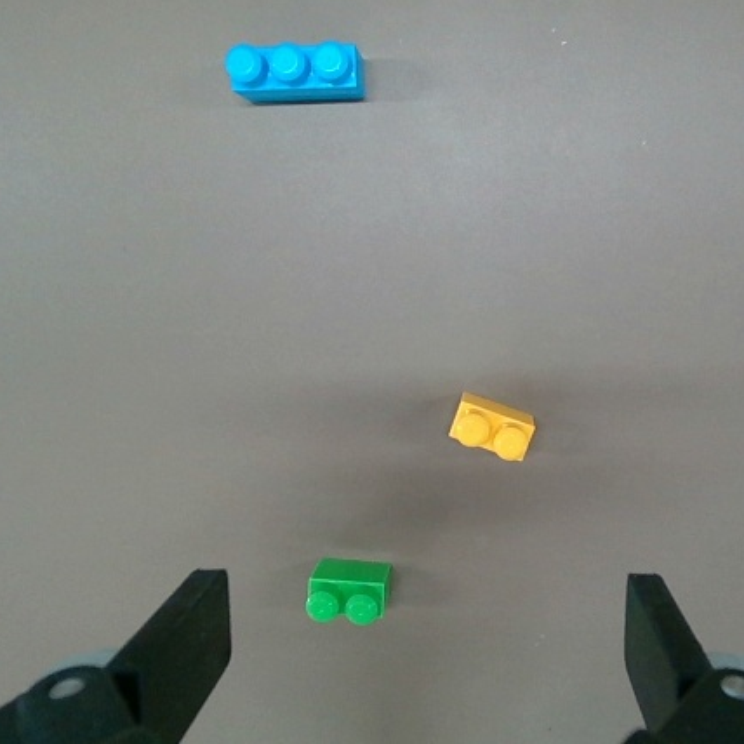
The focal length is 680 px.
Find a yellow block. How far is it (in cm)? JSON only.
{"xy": [494, 425], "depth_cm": 52.6}
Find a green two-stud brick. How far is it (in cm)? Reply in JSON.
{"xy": [350, 590], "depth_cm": 54.7}
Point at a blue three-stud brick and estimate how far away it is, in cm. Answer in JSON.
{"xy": [296, 70], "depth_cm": 48.3}
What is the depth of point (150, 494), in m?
0.58
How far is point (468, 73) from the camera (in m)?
0.53
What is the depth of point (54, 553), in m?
0.58
